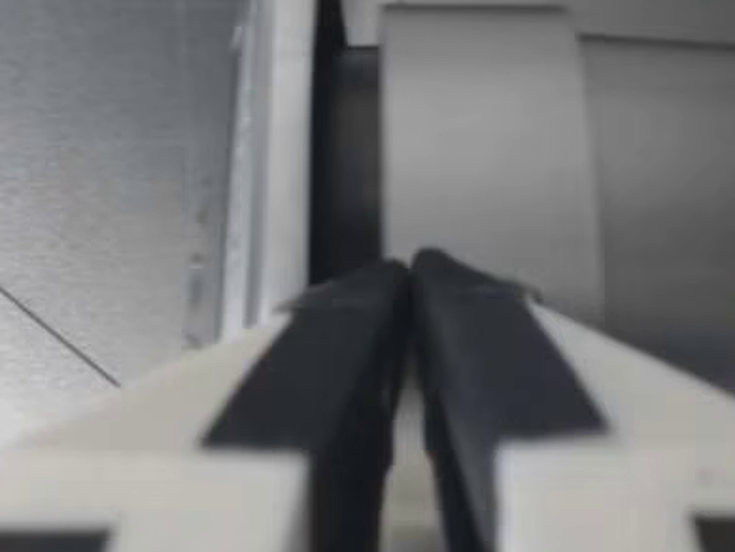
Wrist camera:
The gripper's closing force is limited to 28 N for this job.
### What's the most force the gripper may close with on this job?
The gripper may close with at most 28 N.

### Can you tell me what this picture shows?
It is a blurry close-up of a black and white gripper with its fingertips nearly together, in front of smooth grey panels and a lighter upright strip.

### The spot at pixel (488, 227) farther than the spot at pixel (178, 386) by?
74 mm

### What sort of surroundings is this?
Close up against plain grey, metallic-looking surfaces.

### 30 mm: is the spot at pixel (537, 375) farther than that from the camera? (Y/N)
Y

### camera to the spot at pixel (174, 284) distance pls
436 mm

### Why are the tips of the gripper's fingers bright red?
They aren't red; they're black.

